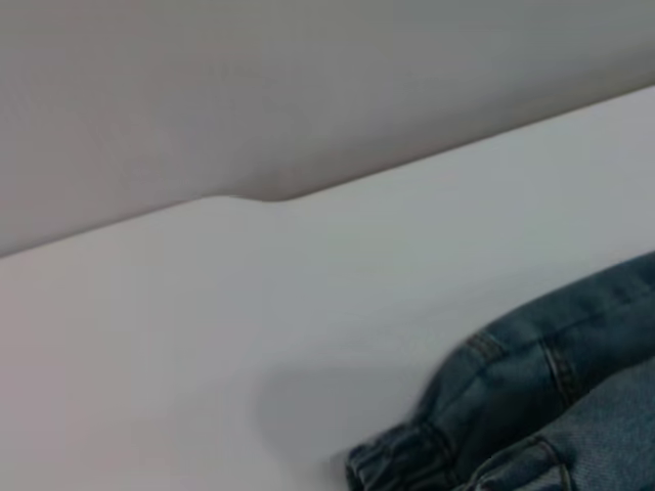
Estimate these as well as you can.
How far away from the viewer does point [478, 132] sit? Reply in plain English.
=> Somewhere near 18.2 inches.
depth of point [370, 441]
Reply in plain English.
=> 12.1 inches or so.
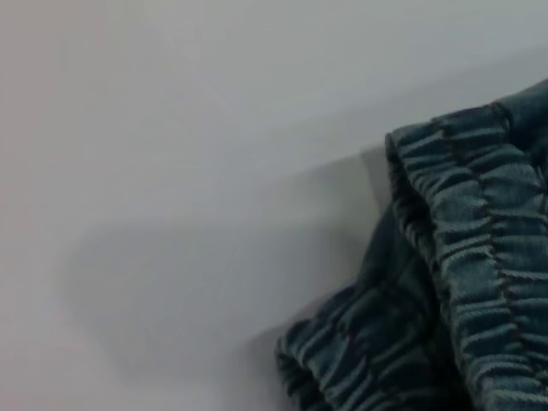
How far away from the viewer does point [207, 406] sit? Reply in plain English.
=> Somewhere near 9.4 inches.
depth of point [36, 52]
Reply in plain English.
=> 11.7 inches or so.
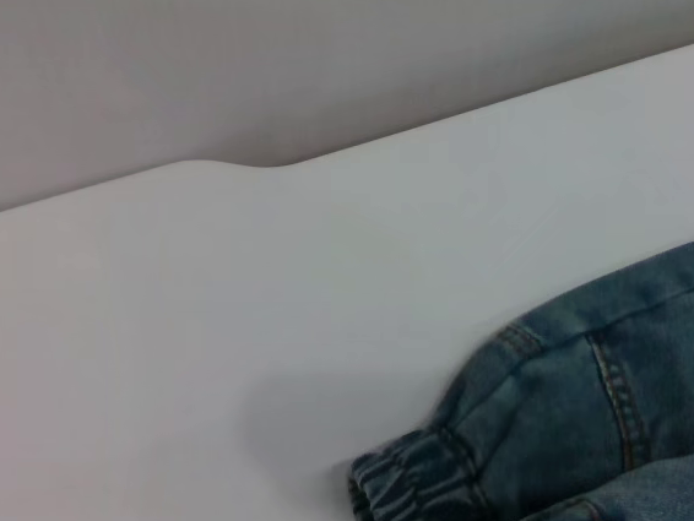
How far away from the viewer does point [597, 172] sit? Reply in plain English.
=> Somewhere near 15.4 inches.
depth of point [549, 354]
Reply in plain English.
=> 12.4 inches or so.
